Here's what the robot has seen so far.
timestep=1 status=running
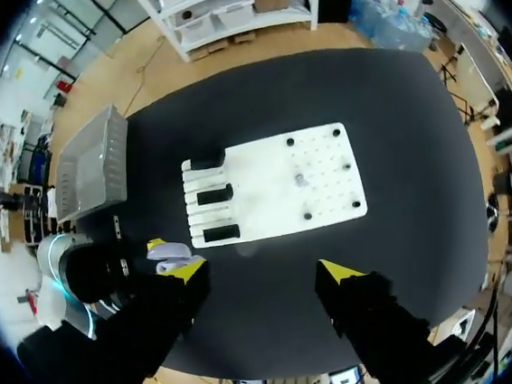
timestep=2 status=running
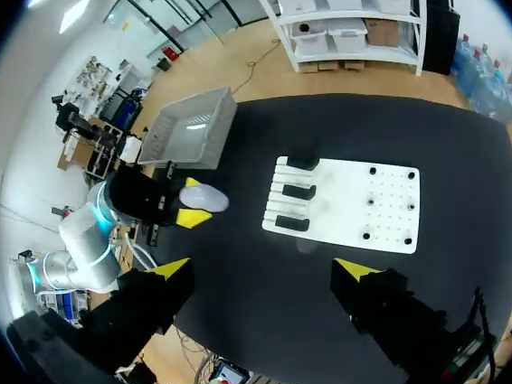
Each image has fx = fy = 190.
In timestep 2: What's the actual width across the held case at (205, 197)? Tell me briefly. Somewhere near 2.7 centimetres.
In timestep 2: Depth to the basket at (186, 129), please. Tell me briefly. The basket at (186, 129) sits about 59.1 centimetres away.
